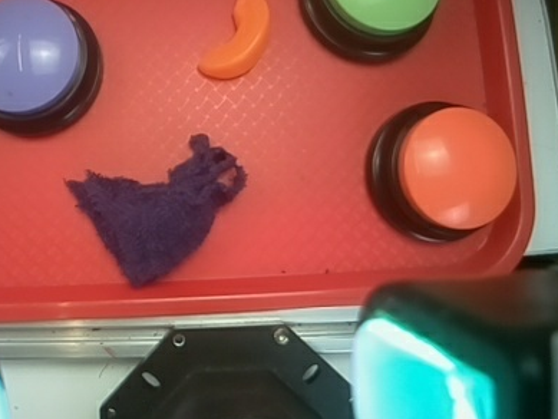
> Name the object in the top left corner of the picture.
A purple button with a black base.
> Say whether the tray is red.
Yes, it's red.
> Tell me the distance from the camera to point 334,224. Use a full sentence.
Relative to the camera, point 334,224 sits at a depth of 30.4 centimeters.
> The purple rag near 158,208 or point 544,75: which one is nearer the camera? Use a full sentence.
Of the purple rag near 158,208 and point 544,75, the lower depth value goes to the purple rag near 158,208.
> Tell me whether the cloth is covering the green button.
No, it isn't.
> How far into the scene is the purple button near 20,55, counting from the camera? Use a full sentence.
From the lens, the purple button near 20,55 is about 24.2 centimeters away.
